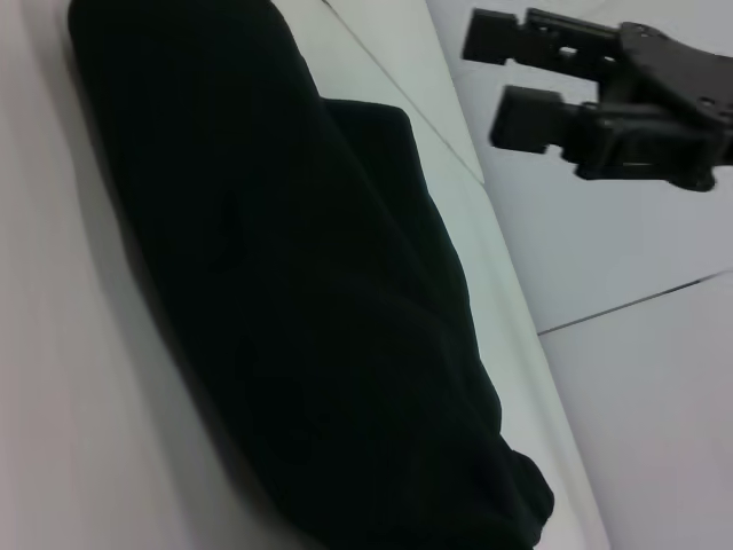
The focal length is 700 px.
Which is at less depth: pixel (360, 56) or pixel (533, 416)?
Answer:
Pixel (360, 56) is the nearer one.
how far away is pixel (341, 470) from the camera in this shot
Answer:
The camera is 20.8 cm from pixel (341, 470).
Could you tell me how far apart pixel (171, 175) and pixel (278, 487) really are?
Answer:
approx 9.9 cm
Does pixel (171, 175) lie beyond 10 cm of the camera? Reply YES or NO.
Answer:
YES
More than 9 cm between the camera and pixel (222, 532)? Reply YES or NO.
Answer:
YES
Tell me how far into the scene pixel (278, 487) sits, measured from the camera.
Answer:
Approximately 21.1 cm.
